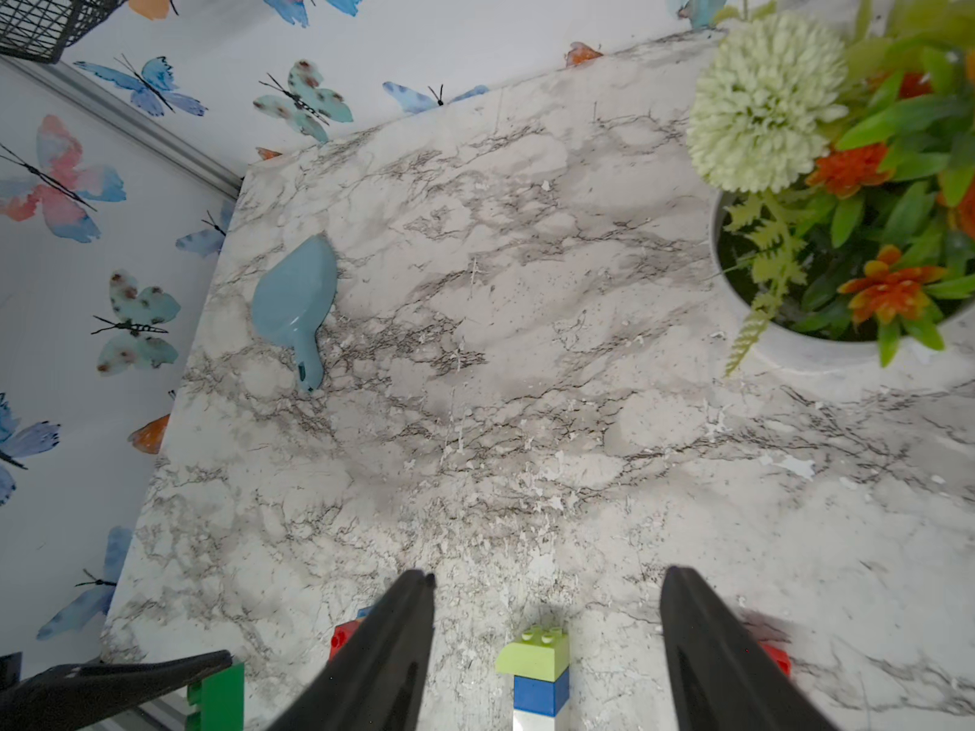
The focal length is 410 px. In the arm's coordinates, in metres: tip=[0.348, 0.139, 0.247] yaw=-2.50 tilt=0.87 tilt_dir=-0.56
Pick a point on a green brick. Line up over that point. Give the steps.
Green brick: at (535, 658)
Going straight down, the gripper lands at: (665, 541)
Error right in the image ≈ -0.091 m
Error up in the image ≈ -0.073 m
Image right, in the arm's axes = (cos(yaw), sin(yaw)) = (cos(-2.50), sin(-2.50)) = (-0.801, -0.598)
Image up, in the arm's axes = (-sin(yaw), cos(yaw)) = (0.598, -0.801)
Move = error right × image right + error up × image up = -0.091 × (-0.801, -0.598) + (-0.073) × (0.598, -0.801) = (0.029, 0.113) m
New position = tip + move = (0.348, 0.139) + (0.029, 0.113) = (0.377, 0.252) m
Distance to move = √(0.029² + 0.113²) = 0.117 m
Lined up to begin with (within 0.02 m)? 0.117 ≥ 0.02, so no
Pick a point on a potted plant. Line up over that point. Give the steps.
Potted plant: at (876, 242)
Going straight down, the gripper lands at: (665, 541)
Error right in the image ≈ 0.120 m
Error up in the image ≈ 0.127 m
Image right, in the arm's axes = (cos(yaw), sin(yaw)) = (cos(-2.50), sin(-2.50)) = (-0.801, -0.598)
Image up, in the arm's axes = (-sin(yaw), cos(yaw)) = (0.598, -0.801)
Move = error right × image right + error up × image up = 0.120 × (-0.801, -0.598) + 0.127 × (0.598, -0.801) = (-0.020, -0.173) m
New position = tip + move = (0.348, 0.139) + (-0.020, -0.173) = (0.328, -0.034) m
Distance to move = √((-0.020)² + (-0.173)²) = 0.174 m
Lined up to begin with (within 0.02 m)? 0.174 ≥ 0.02, so no
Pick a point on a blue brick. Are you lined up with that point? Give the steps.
Blue brick: at (539, 696)
Going straight down, the gripper lands at: (665, 541)
Error right in the image ≈ -0.088 m
Error up in the image ≈ -0.094 m
Image right, in the arm's axes = (cos(yaw), sin(yaw)) = (cos(-2.50), sin(-2.50)) = (-0.801, -0.598)
Image up, in the arm's axes = (-sin(yaw), cos(yaw)) = (0.598, -0.801)
Move = error right × image right + error up × image up = -0.088 × (-0.801, -0.598) + (-0.094) × (0.598, -0.801) = (0.014, 0.128) m
New position = tip + move = (0.348, 0.139) + (0.014, 0.128) = (0.362, 0.267) m
Distance to move = √(0.014² + 0.128²) = 0.129 m
Lined up (within 0.02 m)? 0.129 ≥ 0.02, so no
